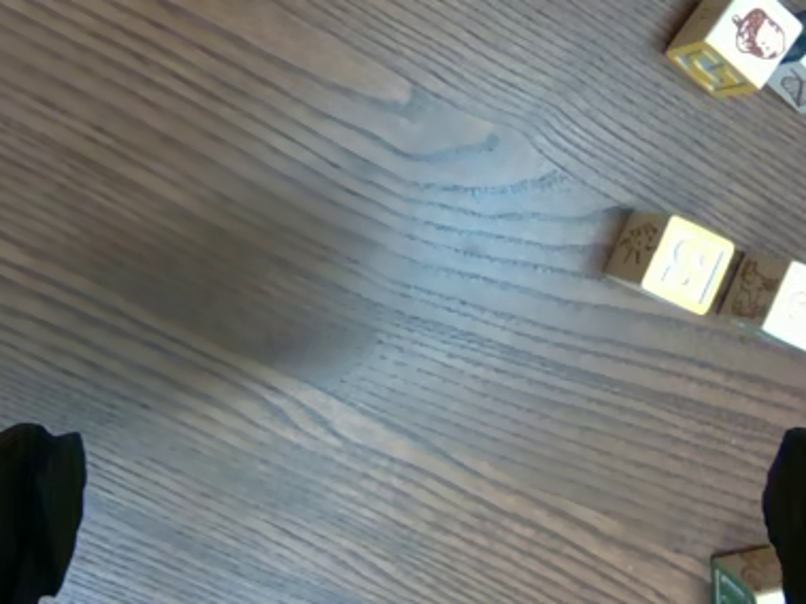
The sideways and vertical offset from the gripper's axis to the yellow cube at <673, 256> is 4.1 in to the right and 2.1 in down.
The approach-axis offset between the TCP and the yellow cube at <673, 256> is 6.2 in.
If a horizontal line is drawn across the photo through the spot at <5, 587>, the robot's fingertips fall above it.
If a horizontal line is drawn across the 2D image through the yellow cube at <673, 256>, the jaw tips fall below it.
